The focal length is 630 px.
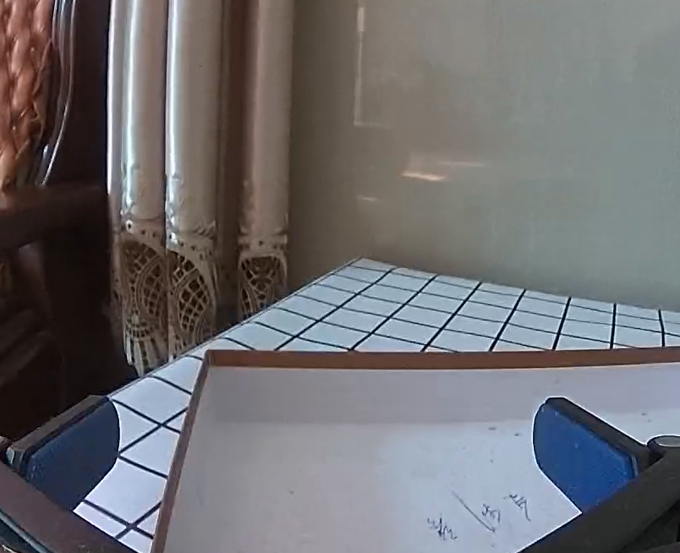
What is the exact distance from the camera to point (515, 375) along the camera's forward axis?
367 millimetres

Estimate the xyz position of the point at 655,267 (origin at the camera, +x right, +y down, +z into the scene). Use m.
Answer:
(0.332, -0.007, 0.607)

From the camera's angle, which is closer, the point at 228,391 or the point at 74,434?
the point at 74,434

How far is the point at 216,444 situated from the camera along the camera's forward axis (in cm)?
32.9

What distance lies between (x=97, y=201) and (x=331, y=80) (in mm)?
314

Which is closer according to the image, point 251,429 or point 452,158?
point 251,429

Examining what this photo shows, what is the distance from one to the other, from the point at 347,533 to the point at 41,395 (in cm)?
57.0

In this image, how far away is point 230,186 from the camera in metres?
0.695

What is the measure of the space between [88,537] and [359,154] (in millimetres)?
680

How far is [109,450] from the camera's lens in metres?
0.126

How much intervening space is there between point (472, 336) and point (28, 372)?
518 millimetres

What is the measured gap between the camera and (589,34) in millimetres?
585

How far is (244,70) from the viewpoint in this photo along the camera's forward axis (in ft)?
2.161

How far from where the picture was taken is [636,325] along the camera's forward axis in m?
0.549

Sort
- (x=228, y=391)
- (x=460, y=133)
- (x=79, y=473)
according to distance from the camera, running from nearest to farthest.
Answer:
1. (x=79, y=473)
2. (x=228, y=391)
3. (x=460, y=133)

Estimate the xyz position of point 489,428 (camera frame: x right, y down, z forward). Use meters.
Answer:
(0.089, 0.091, 0.365)

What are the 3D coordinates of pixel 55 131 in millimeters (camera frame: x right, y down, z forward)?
(-353, -178, 715)

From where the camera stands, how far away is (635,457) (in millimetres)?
97

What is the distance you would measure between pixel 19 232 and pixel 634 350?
60.4 cm

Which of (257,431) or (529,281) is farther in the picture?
(529,281)

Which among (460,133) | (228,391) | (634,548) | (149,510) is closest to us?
(634,548)

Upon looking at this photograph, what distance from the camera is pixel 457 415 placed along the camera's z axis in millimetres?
368

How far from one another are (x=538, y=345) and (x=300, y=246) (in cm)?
36.1
